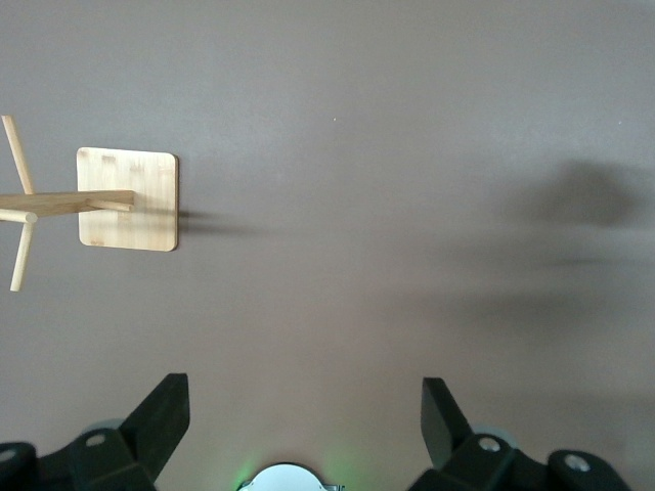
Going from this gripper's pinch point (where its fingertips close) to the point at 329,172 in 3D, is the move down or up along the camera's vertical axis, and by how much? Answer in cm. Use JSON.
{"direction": "up", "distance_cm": 18.8}

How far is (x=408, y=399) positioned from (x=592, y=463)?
65.0cm

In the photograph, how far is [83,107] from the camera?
62.8cm

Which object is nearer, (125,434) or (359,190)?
(125,434)

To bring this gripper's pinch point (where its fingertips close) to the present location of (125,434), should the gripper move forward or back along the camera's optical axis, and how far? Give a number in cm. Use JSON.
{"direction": "back", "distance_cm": 5.1}

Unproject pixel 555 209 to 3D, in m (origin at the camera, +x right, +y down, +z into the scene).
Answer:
(0.370, -0.067, 0.649)

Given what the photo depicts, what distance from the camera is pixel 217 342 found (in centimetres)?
68.9

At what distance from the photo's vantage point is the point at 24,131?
2.082 ft

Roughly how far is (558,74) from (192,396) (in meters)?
0.813

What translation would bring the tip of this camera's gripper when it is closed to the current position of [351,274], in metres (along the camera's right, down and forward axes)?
(0.045, -0.021, 0.504)

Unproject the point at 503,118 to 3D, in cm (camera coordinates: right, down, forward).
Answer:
(27.4, -20.9, 62.6)

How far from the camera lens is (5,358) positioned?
69.6 cm

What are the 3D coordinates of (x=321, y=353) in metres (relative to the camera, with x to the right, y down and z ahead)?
(-0.015, 0.180, 0.691)

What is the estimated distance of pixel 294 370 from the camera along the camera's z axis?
69.7 centimetres

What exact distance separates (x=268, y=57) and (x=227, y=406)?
23.41 inches

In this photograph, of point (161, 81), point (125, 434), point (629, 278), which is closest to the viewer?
point (125, 434)

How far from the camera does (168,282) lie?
2.208ft

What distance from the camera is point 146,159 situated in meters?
0.630

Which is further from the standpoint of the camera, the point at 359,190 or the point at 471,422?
the point at 471,422

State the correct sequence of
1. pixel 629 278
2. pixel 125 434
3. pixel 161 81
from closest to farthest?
pixel 125 434 < pixel 161 81 < pixel 629 278

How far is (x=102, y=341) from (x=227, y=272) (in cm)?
25.8

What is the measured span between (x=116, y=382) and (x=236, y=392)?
21.7 centimetres

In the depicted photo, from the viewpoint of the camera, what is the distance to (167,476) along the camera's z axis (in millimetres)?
733

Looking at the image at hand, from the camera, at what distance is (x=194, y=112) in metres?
0.628

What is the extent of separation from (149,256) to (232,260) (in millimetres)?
141

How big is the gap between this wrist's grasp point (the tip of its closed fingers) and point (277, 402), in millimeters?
588

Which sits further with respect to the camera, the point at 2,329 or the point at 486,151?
the point at 2,329
